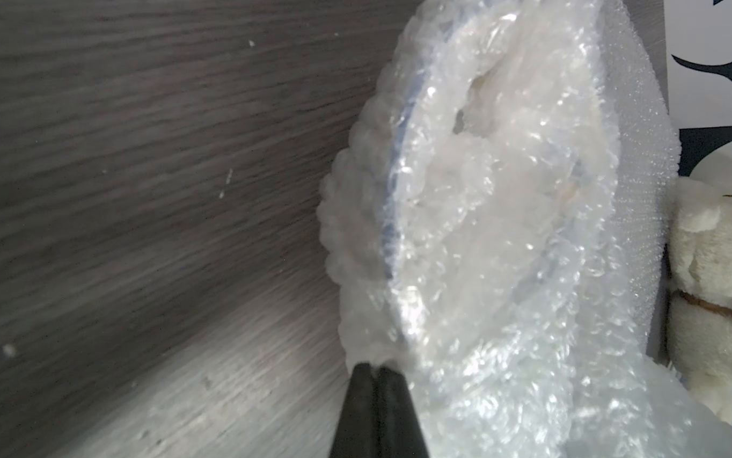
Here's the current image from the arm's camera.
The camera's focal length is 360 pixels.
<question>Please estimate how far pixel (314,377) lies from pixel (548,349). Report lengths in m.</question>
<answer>About 0.080 m.</answer>
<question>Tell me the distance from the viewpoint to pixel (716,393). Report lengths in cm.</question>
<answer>43.5 cm, roughly.</answer>
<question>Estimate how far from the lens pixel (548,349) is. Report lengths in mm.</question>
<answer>Looks like 121 mm.</answer>
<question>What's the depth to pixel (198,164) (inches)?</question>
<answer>Maybe 4.0 in.</answer>
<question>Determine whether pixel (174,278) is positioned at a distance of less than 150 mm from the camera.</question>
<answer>yes</answer>
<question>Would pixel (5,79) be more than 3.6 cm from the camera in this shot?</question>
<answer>yes</answer>
